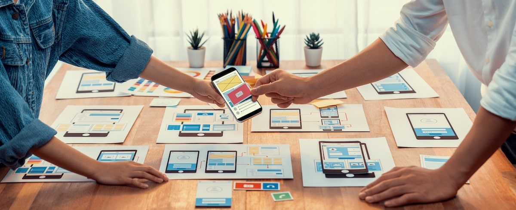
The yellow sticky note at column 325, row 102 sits 2.09 m from the camera.
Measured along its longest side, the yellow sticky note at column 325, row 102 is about 0.09 m.
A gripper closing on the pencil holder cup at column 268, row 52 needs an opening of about 0.09 m.
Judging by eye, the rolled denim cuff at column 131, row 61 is 1.92 m from the camera.
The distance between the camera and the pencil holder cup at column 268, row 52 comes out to 2.35 m.
